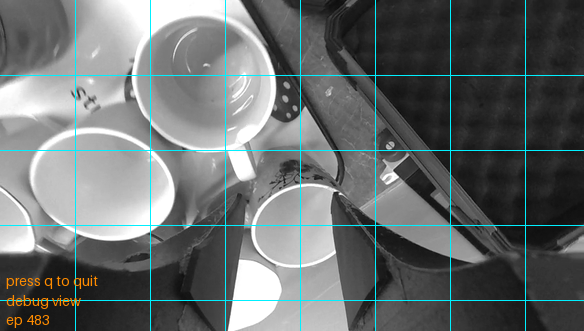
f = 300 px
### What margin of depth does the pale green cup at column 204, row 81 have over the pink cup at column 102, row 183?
The range offset of the pale green cup at column 204, row 81 beyond the pink cup at column 102, row 183 is 3.7 centimetres.

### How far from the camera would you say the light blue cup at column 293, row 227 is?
The light blue cup at column 293, row 227 has a depth from the camera of 26.8 centimetres.

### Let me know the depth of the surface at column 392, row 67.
The distance from the camera to the surface at column 392, row 67 is 22.3 centimetres.

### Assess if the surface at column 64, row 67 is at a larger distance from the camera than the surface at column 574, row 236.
yep

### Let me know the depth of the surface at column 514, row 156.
The distance from the camera to the surface at column 514, row 156 is 20.0 centimetres.

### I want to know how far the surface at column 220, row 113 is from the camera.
The estimated depth of the surface at column 220, row 113 from the camera is 26.4 centimetres.

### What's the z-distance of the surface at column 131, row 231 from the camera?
The surface at column 131, row 231 sits 20.8 centimetres from the camera.

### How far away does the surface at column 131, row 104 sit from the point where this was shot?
The range from the camera to the surface at column 131, row 104 is 23.2 centimetres.

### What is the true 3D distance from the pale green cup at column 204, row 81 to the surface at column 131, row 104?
The distance separating the pale green cup at column 204, row 81 and the surface at column 131, row 104 is roughly 6.4 centimetres.

